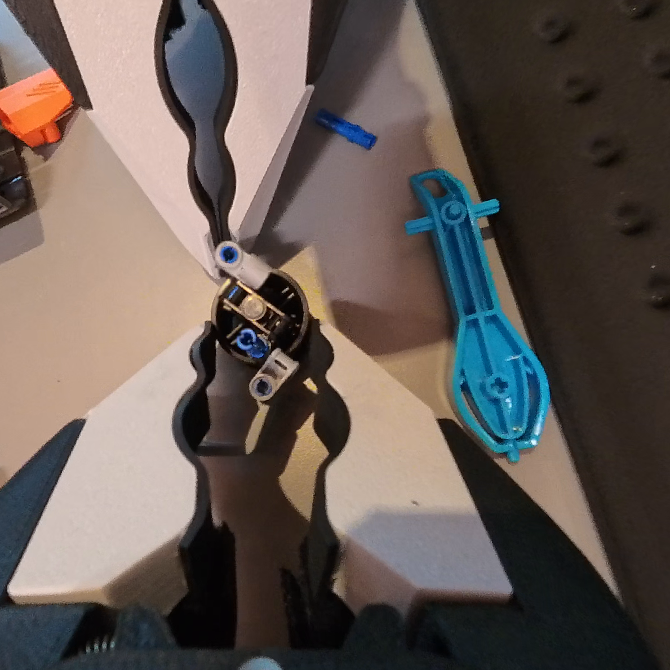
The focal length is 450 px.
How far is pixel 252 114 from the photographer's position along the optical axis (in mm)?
124

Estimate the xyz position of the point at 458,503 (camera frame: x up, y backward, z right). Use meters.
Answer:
(-0.028, -0.077, 0.020)

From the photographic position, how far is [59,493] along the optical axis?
68 millimetres

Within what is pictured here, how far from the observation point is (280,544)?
13.9 centimetres

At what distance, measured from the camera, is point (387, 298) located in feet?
0.526

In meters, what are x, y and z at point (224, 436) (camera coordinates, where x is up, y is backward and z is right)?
(-0.035, -0.149, -0.039)

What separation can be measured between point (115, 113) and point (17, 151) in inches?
4.39

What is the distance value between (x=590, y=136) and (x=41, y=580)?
0.173m

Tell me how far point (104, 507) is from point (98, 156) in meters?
0.166

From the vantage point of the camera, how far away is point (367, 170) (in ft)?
0.571

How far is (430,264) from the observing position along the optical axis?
16.3 centimetres

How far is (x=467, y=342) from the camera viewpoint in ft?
0.490

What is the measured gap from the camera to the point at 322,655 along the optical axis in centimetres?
5.0

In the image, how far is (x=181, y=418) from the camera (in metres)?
0.088

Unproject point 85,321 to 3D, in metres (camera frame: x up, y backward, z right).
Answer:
(0.005, -0.163, -0.097)
